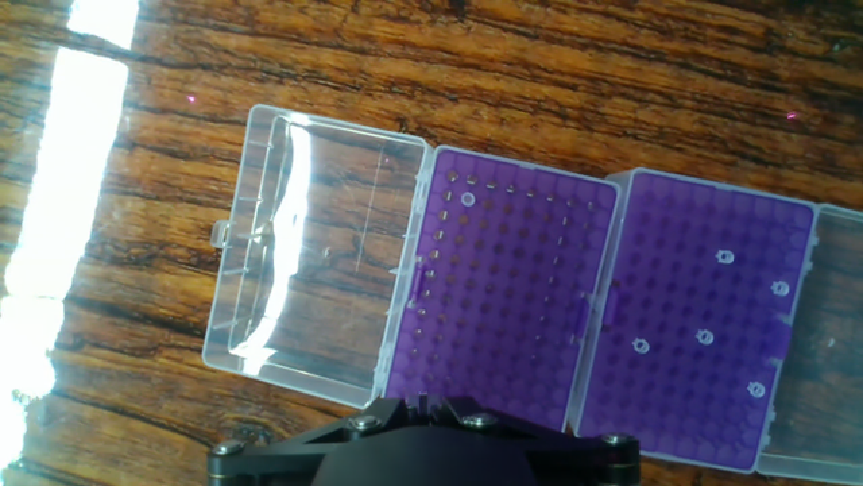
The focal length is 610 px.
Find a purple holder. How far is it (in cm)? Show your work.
Position in the image: (517, 220)
Edge pixels: (415, 270), (589, 308)
Size in pixels = √((589 − 415)² + (308 − 270)²) = 178 px
Actual size ≈ 7.8 cm
Depth = focal length × actual size ÷ size in pixels = 610 × 7.8 ÷ 178 = 26.7 cm
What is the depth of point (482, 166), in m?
0.261
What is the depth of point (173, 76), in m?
0.303
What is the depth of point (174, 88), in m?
0.303
